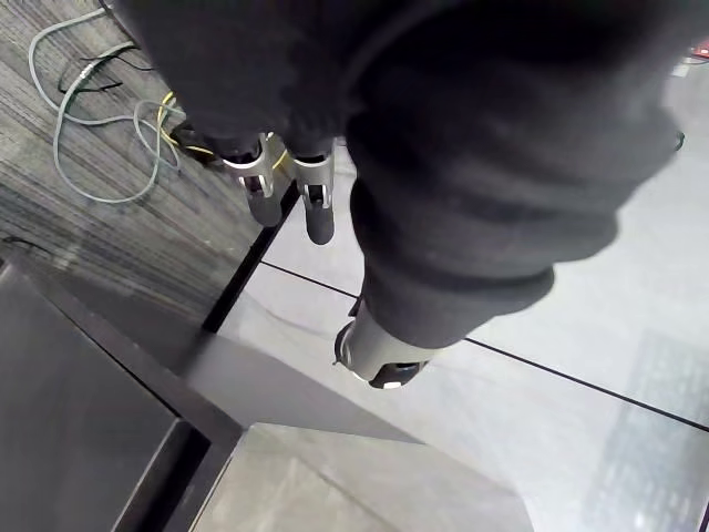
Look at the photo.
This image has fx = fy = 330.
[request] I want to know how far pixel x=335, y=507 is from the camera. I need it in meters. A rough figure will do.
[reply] 0.12m
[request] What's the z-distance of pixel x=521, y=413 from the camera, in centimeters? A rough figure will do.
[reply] 52cm
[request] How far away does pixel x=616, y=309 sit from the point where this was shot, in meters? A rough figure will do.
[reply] 0.53m
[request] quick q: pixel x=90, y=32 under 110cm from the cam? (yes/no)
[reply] yes
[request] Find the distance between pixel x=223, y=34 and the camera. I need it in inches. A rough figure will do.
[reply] 2in
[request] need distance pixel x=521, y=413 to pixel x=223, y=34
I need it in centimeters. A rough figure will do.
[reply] 59cm
